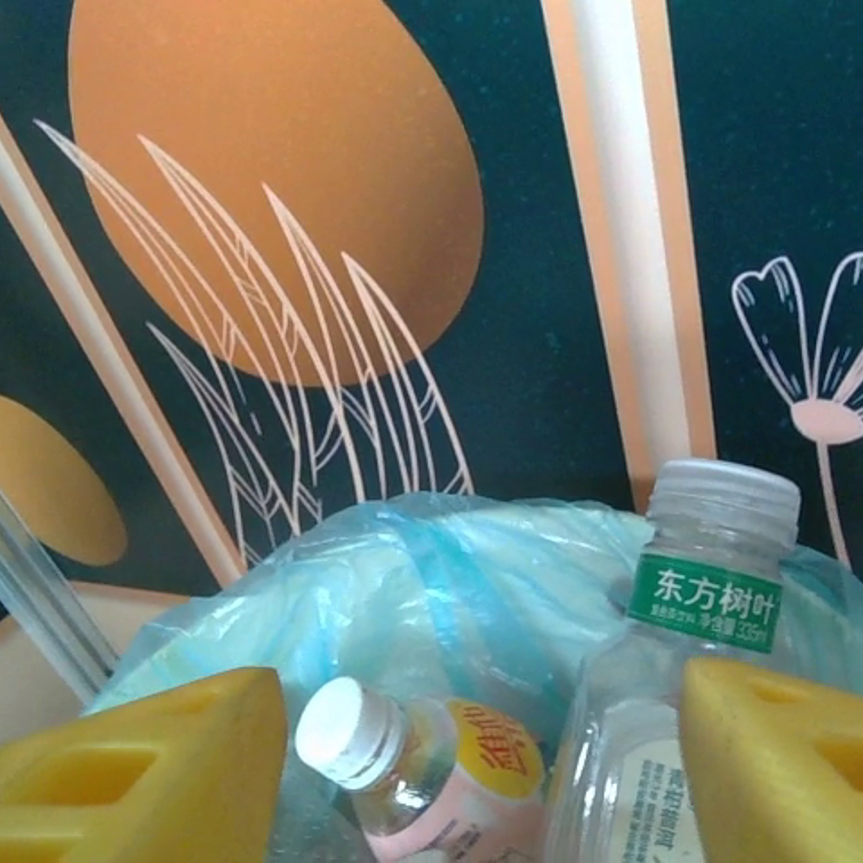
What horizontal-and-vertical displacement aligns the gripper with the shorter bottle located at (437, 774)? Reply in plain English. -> Relative to where the gripper currently aims, the shorter bottle located at (437, 774) lies 0.011 metres left and 0.124 metres down.
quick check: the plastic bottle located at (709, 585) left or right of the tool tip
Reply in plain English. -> Compared with the jaws, the plastic bottle located at (709, 585) is off to the right.
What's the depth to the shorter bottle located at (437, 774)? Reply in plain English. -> The camera is separated from the shorter bottle located at (437, 774) by 0.226 metres.
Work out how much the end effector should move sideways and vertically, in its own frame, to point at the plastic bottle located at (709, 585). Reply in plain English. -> The in-plane displacement from the gripper axis to the plastic bottle located at (709, 585) amounts to 0.062 metres right and 0.045 metres down.
